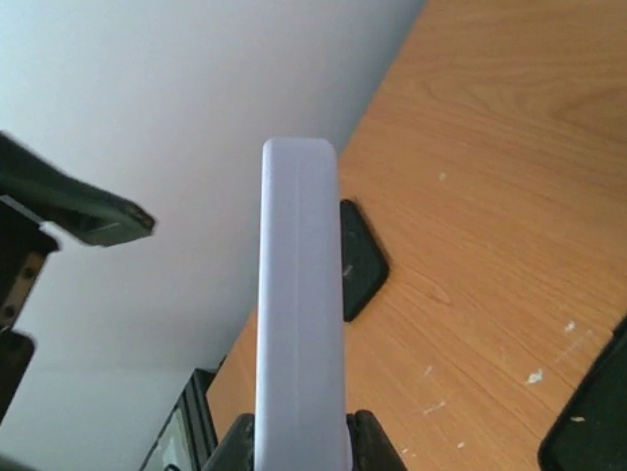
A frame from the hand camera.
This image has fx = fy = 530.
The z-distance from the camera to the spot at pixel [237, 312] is 0.821 m.
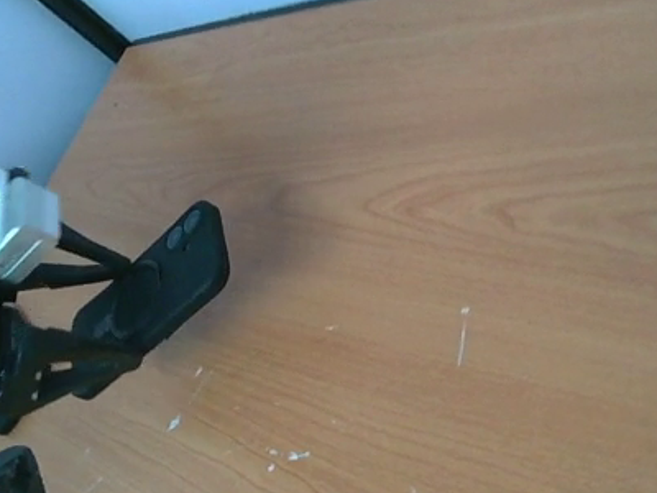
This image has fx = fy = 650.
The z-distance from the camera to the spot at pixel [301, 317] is 0.419 m.
